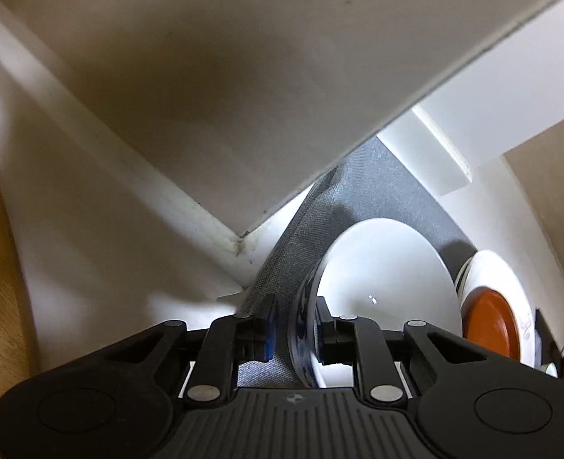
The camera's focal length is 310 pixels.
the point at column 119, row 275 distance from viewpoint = 5.8 inches
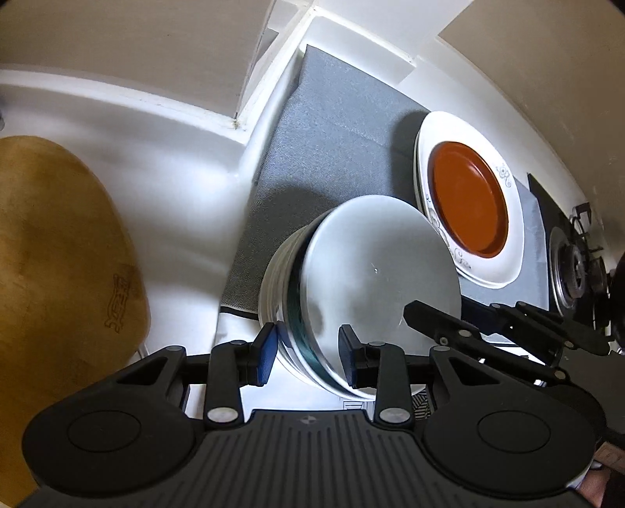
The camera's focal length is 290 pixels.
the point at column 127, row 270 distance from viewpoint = 6.9 inches
